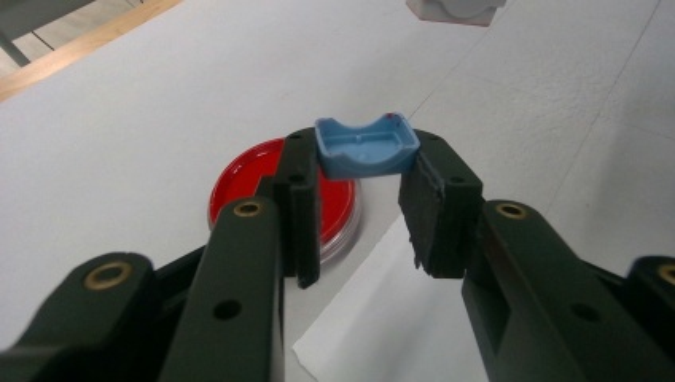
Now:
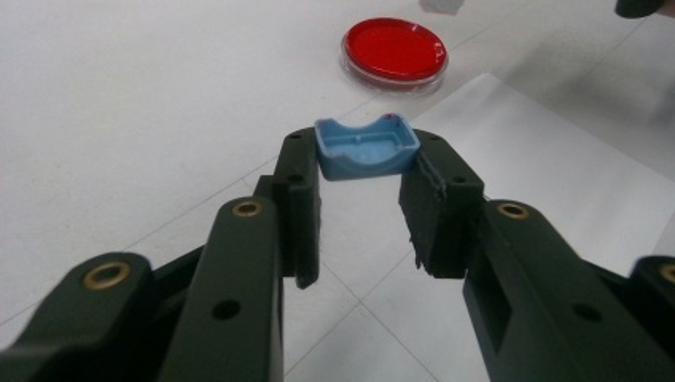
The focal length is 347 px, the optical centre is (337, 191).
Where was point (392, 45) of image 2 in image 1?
hidden
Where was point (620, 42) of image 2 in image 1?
[617, 70]
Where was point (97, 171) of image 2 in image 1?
out of view
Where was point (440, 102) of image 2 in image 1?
[357, 269]
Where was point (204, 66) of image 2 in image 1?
[31, 284]
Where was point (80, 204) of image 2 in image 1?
out of view
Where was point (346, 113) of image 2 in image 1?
hidden
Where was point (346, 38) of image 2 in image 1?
[210, 201]
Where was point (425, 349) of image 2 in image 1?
out of view
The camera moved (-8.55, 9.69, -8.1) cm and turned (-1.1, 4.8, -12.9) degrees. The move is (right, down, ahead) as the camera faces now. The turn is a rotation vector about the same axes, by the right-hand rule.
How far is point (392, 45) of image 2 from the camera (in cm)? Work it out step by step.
Match in image 1: hidden, so can't triangulate
Depth ≈ 26.0 cm
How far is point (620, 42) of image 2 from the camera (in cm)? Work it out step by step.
Match in image 1: (617, 70)
Lens distortion: small
With the camera's turn undone = (617, 70) rotated by (1.1, -4.8, 12.9) degrees = (592, 129)
Disparity in y = 129 - 42 = 87 px
Pixels from centre = 129 - 191 = -62 px
Depth = (focal length * move down - pixels from centre * move ahead) / disparity = (347 * 9.69 - (-62) * (-8.1)) / 87 = (3362.43 - 502.2) / 87 = 2860.23 / 87 = 32.9 cm
